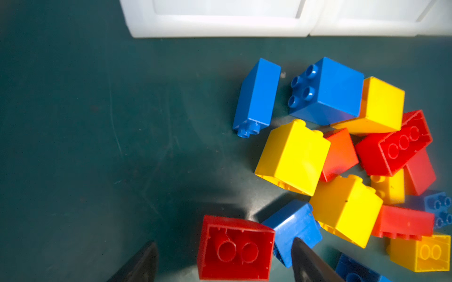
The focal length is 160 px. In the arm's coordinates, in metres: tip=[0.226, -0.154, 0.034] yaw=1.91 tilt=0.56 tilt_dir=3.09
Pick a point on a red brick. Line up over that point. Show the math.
Red brick: pixel (235, 249)
Going straight down, the gripper lands at: (220, 236)
Gap right in the image ≈ 0.009 m
Gap up in the image ≈ -0.007 m
Image right, in the arm's axes = (cos(yaw), sin(yaw)) = (cos(1.91), sin(1.91)) = (-0.333, 0.943)
Image up, in the arm's axes = (-sin(yaw), cos(yaw)) = (-0.943, -0.333)
Move = gap right · image right + gap up · image up = 0.009 · (-0.333, 0.943) + (-0.007) · (-0.943, -0.333) = (0.004, 0.011) m
Target = tip + move = (0.226, -0.154) + (0.004, 0.011) = (0.230, -0.143) m
Distance to move = √(0.004² + 0.011²) = 0.012 m
Lined up before moving (within 0.02 m)? 0.012 < 0.02, so yes
